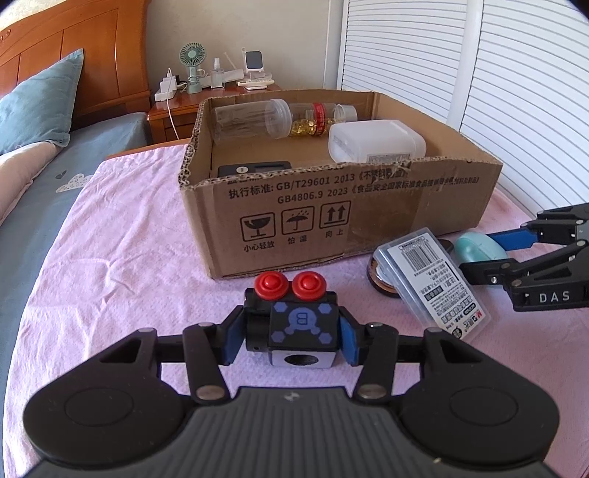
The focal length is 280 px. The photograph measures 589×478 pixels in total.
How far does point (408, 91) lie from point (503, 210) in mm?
639

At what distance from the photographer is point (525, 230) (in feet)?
0.557

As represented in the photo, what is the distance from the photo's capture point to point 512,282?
0.124 m

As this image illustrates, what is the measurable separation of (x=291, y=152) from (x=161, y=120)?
64.9 cm

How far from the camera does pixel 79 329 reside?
14.7cm

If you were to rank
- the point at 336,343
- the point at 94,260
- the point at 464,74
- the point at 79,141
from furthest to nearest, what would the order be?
the point at 79,141 → the point at 464,74 → the point at 94,260 → the point at 336,343

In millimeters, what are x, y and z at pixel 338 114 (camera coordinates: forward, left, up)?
(327, -61, 172)

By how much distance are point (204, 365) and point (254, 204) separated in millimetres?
96

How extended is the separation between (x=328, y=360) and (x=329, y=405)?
2.87 inches

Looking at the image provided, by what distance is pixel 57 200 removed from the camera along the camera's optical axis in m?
0.411

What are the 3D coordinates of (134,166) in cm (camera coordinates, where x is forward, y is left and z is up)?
(31.4, 20.9, 10.7)

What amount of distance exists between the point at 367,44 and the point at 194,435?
3.866 ft

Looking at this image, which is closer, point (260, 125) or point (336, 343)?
point (336, 343)

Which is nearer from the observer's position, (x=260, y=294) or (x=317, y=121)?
(x=260, y=294)

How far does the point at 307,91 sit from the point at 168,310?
0.321m

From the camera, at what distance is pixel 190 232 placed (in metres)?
0.223

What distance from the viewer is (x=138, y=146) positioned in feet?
2.259

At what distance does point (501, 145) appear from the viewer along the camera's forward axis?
0.426 metres

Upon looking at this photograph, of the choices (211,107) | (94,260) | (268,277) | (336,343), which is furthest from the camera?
(211,107)

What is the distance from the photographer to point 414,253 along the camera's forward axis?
0.173 meters

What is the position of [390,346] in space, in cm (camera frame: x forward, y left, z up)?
(8.2, -3.2, -3.3)

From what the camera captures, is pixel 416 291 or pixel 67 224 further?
pixel 67 224

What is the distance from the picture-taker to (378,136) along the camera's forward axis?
0.779ft
